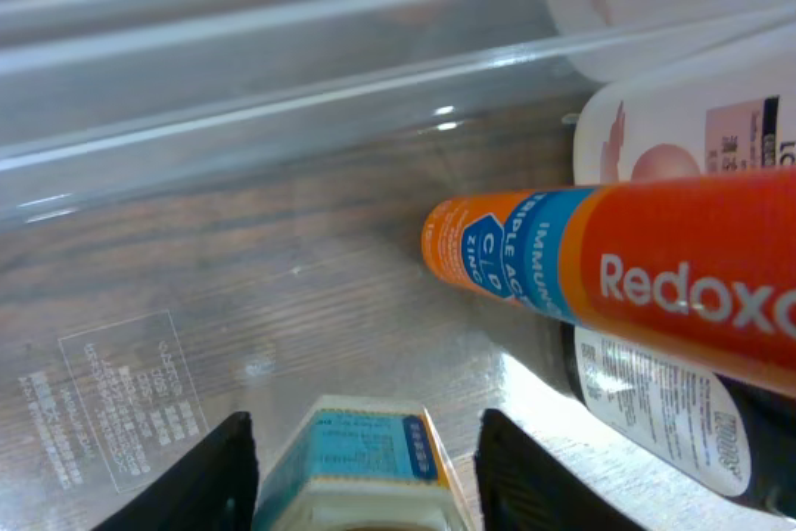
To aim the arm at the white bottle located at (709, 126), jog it 8 centimeters right and 5 centimeters up.
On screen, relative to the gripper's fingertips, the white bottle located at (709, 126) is higher.
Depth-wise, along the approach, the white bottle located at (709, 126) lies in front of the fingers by 5 centimeters.
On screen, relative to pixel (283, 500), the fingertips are higher.
